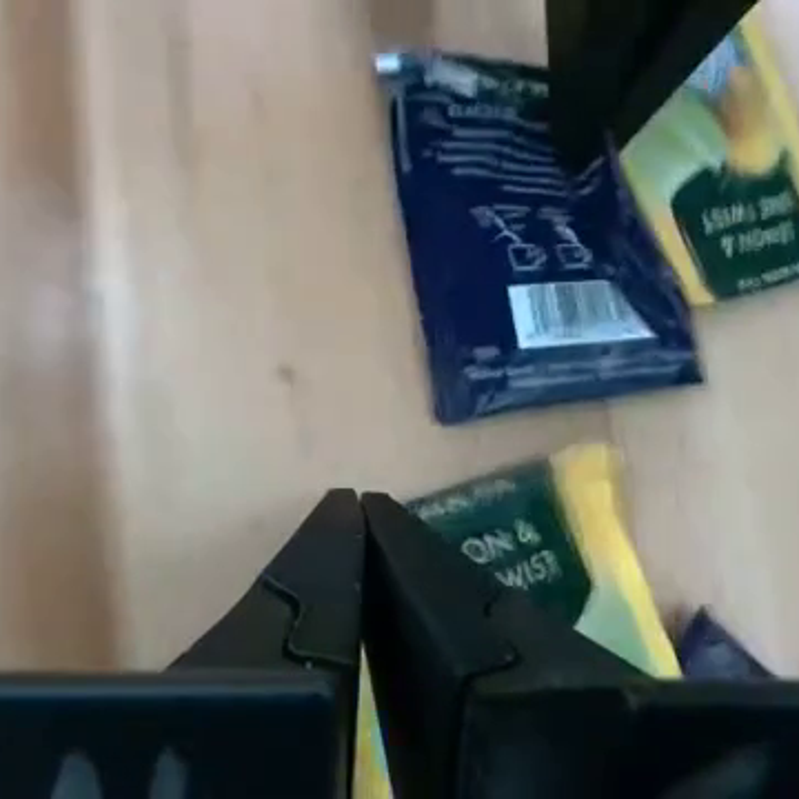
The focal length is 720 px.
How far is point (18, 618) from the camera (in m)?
0.098
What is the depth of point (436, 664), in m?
0.066
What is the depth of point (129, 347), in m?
0.111
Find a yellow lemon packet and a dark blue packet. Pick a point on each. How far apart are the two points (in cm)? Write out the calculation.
Yellow lemon packet: pixel (533, 558), depth ~ 12.4 cm
Dark blue packet: pixel (533, 276), depth ~ 13.5 cm
Offset across the image ~ 5.1 cm
Depth offset = 13.5 - 12.4 = 1.1 cm
Distance = sqrt(offset across the image**2 + depth offset**2) = sqrt(5.1**2 + 1.1**2) = 5.2 cm
